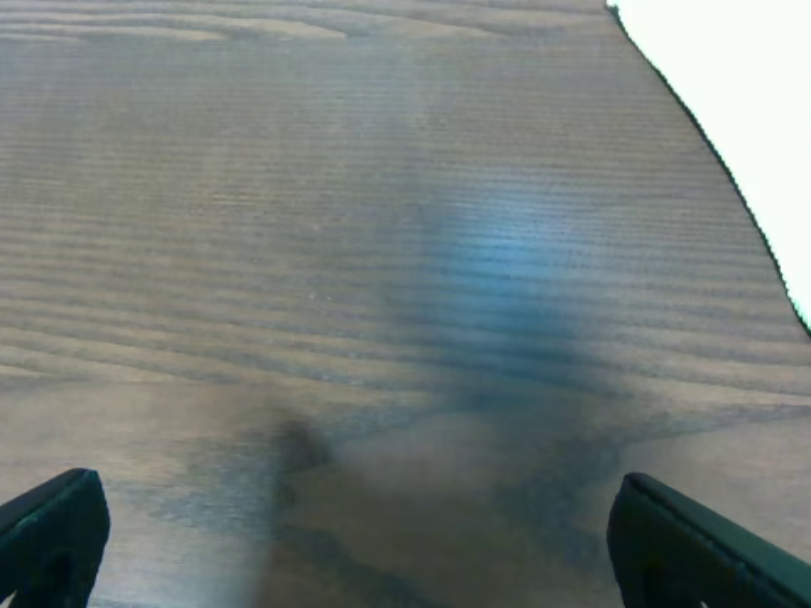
How far must the end effector move forward until its tips are level with the cloth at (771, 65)? Use a full sentence.
Moving straight along its axis, the tool tip reaches the level of the cloth after 190 millimetres.
Which vertical way does the arm shift, in its camera's picture, to aim straight at the cloth? Use a full sentence.
Judging by the wrist camera, the tool tip reaches alignment with the cloth by moving up.
Please report the left/right offset of the cloth from the gripper. Use a full sentence.
The lateral move that lines the hand up with the cloth is 184 millimetres right.
